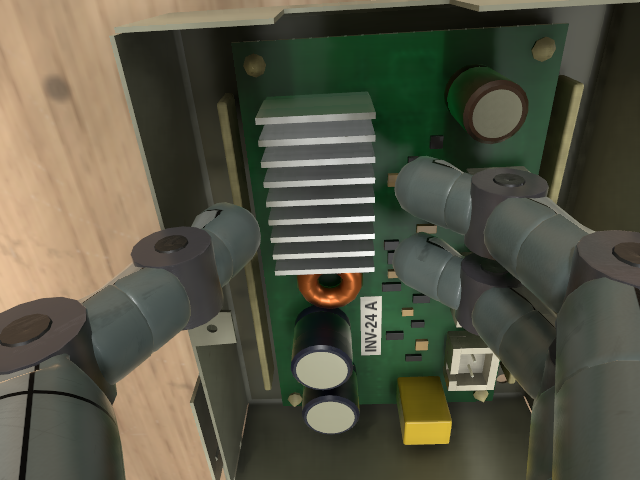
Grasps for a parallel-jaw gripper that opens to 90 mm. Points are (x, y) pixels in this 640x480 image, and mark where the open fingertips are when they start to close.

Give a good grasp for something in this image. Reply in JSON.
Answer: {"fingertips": [[272, 363], [383, 353]]}

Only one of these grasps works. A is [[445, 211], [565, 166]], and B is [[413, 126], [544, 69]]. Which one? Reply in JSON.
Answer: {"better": "B", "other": "misses"}

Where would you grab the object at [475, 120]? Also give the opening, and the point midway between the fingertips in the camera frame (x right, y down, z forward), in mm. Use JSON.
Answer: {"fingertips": [[420, 95], [530, 97]], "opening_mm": 31, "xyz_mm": [44, -40, 127]}

